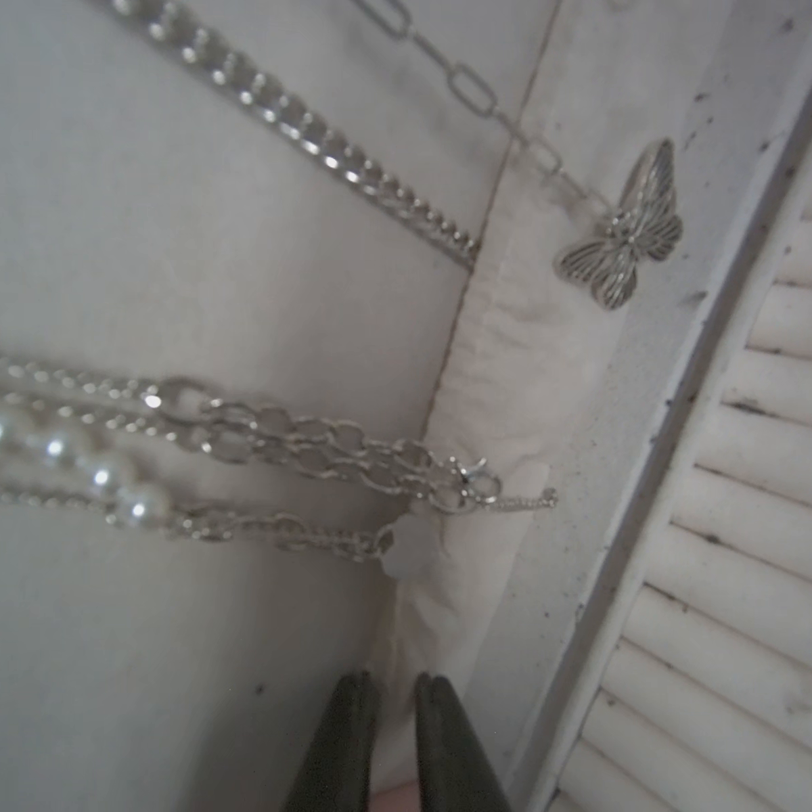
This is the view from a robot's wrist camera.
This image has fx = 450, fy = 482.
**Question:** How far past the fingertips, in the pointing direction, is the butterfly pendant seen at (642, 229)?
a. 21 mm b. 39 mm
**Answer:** b

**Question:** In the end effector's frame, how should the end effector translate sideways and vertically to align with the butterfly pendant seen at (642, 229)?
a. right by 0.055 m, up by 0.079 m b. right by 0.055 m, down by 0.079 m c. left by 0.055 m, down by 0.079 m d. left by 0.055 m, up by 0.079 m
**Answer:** a

